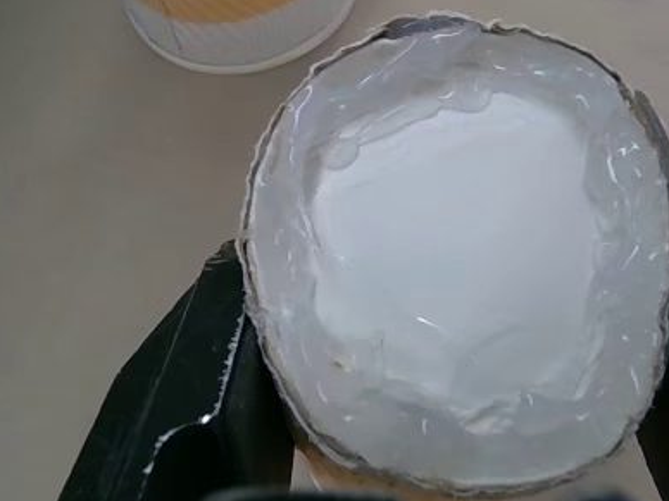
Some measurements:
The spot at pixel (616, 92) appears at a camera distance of 7.6 centimeters.
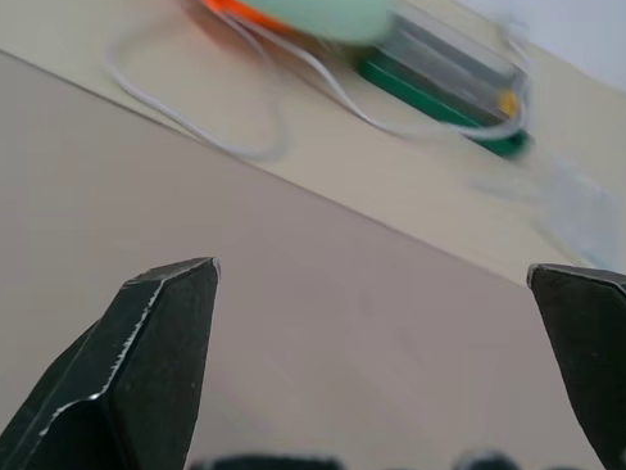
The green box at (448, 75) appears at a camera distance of 44.3 centimeters.
